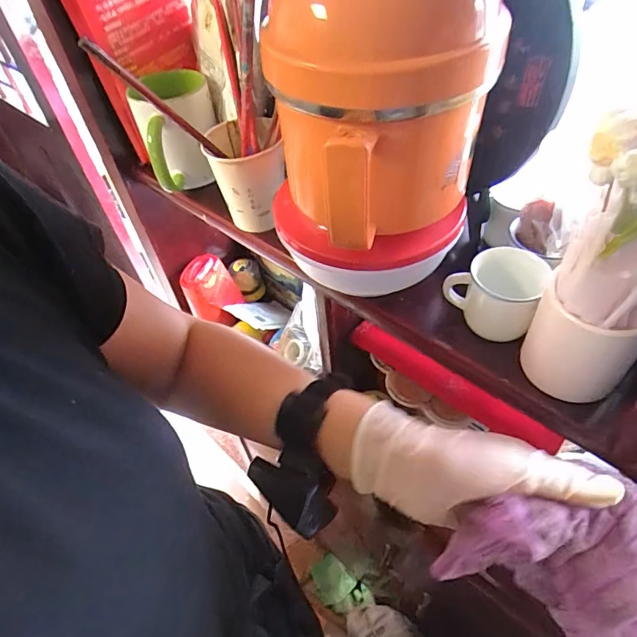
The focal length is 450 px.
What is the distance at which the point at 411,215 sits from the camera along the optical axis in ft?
0.976

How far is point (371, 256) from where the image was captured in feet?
1.025

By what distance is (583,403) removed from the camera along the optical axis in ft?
0.979

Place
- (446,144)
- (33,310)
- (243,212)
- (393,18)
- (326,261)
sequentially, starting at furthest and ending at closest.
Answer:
(243,212) > (326,261) > (446,144) > (393,18) > (33,310)

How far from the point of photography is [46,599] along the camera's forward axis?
16.6 centimetres

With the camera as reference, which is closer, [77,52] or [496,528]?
[496,528]

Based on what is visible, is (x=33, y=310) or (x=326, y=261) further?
(x=326, y=261)

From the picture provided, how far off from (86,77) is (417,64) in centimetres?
40.5

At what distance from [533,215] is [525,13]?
13.3 cm

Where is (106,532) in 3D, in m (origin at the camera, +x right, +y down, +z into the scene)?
(-0.093, 0.093, 0.197)

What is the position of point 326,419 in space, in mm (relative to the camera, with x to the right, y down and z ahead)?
(5, 68, 306)

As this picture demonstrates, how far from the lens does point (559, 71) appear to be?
0.294 metres

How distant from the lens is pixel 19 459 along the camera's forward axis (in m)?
0.170

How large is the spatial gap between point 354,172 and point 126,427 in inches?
6.80

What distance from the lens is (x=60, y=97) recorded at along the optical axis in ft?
3.890

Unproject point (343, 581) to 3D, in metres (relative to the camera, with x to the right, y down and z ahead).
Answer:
(0.061, 0.656, 1.123)

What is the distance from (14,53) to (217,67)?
1.012m

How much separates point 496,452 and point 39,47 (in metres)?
1.375

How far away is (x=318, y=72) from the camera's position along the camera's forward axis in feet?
0.760

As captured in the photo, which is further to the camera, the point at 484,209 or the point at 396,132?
the point at 484,209

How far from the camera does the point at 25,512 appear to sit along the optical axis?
0.167 metres

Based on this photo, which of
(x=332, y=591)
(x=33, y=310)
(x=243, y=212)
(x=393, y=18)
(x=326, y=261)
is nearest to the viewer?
(x=33, y=310)
